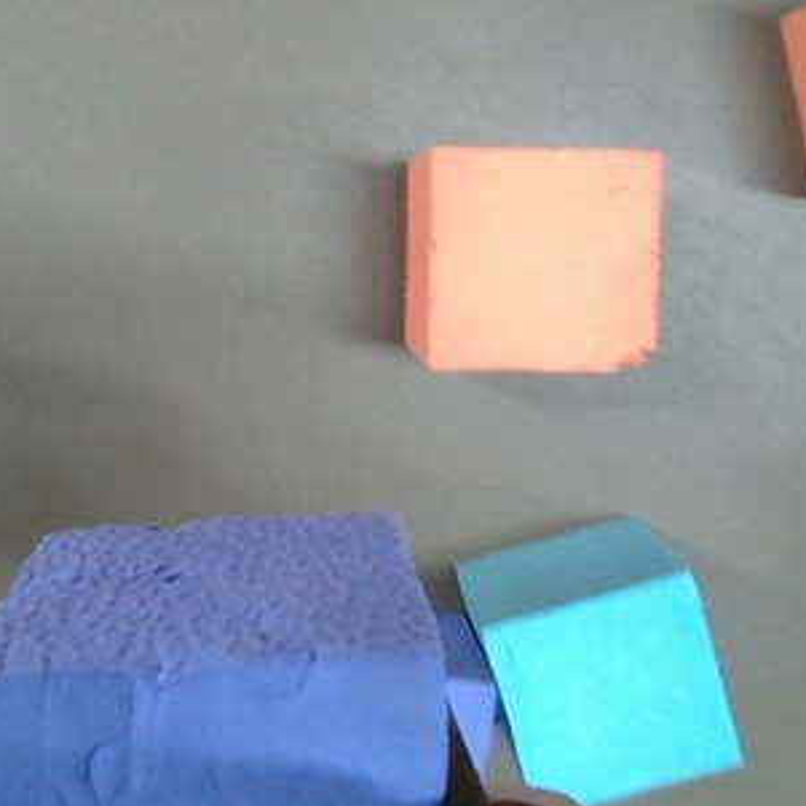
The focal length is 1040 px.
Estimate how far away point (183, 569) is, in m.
0.155
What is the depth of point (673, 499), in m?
0.340
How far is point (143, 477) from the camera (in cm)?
34.1
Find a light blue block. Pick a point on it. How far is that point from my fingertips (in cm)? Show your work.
Where the fingertips would meet: pixel (224, 721), depth ~ 16.4 cm
Light blue block: pixel (593, 627), depth ~ 28.6 cm
Forward = object depth - fingertip depth = 28.6 - 16.4 = 12.2 cm
Right of the fingertips ~ 9.4 cm
Down from the fingertips ~ 1.9 cm
Straight-line distance = sqrt(forward**2 + right**2 + down**2) = sqrt(12.2**2 + 9.4**2 + 1.9**2) = 15.5 cm
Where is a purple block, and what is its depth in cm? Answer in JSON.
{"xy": [188, 729], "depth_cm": 11.7}
